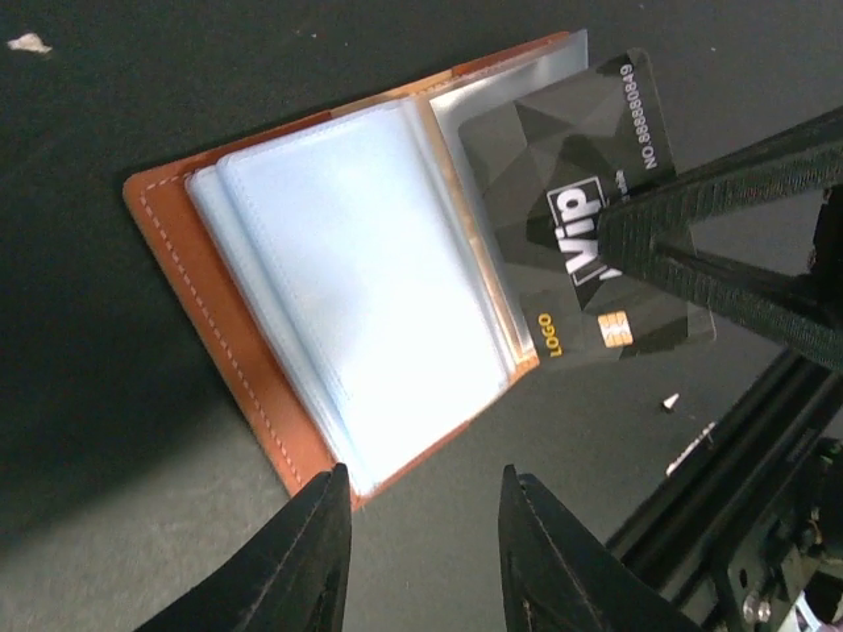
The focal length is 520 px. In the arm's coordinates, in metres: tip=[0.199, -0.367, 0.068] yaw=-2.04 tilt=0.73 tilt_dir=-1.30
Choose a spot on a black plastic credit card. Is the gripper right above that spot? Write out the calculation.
Black plastic credit card: at (553, 145)
Where the gripper would land: (320, 445)
Error right in the picture ≈ 0.057 m
Error up in the picture ≈ 0.084 m
Picture right, in the arm's axes = (cos(yaw), sin(yaw)) = (cos(-2.04), sin(-2.04)) = (-0.452, -0.892)
Picture up, in the arm's axes = (-sin(yaw), cos(yaw)) = (0.892, -0.452)
Move = error right · picture right + error up · picture up = 0.057 · (-0.452, -0.892) + 0.084 · (0.892, -0.452) = (0.049, -0.089) m
Target = tip + move = (0.199, -0.367) + (0.049, -0.089) = (0.248, -0.456) m
Length of the move = √(0.049² + (-0.089)²) = 0.102 m
Lined up (within 0.02 m)? 0.102 ≥ 0.02, so no
